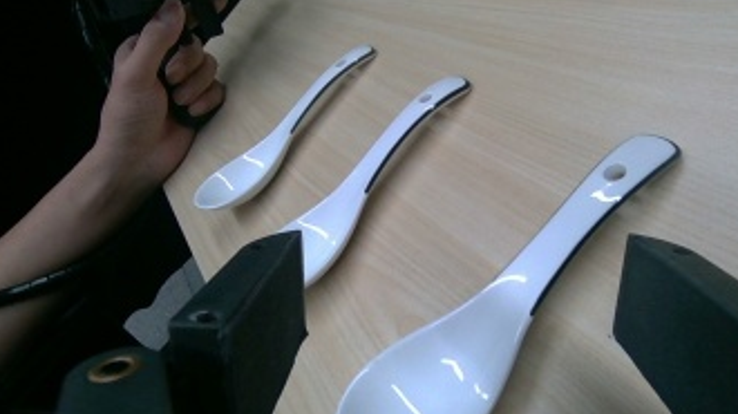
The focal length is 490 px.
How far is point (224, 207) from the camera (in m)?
0.27
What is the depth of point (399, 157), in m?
0.23
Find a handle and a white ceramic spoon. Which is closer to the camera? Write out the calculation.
Handle: at (645, 153), depth ≈ 14.8 cm
White ceramic spoon: at (325, 222), depth ≈ 21.4 cm
Compare the depths: 14.8 < 21.4
Answer: handle
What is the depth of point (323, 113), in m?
0.29
